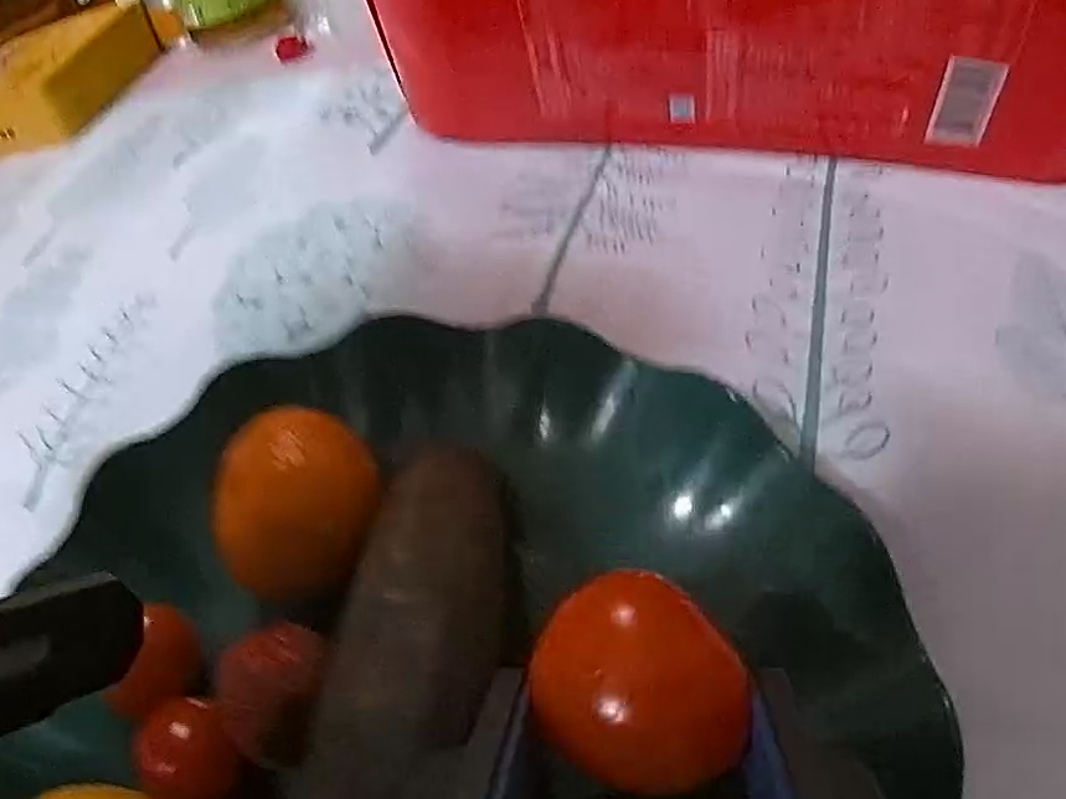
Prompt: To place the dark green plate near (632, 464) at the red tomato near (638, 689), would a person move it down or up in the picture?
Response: down

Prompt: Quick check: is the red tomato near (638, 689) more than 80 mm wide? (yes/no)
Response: no

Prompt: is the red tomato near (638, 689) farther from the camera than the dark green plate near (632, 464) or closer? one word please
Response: closer

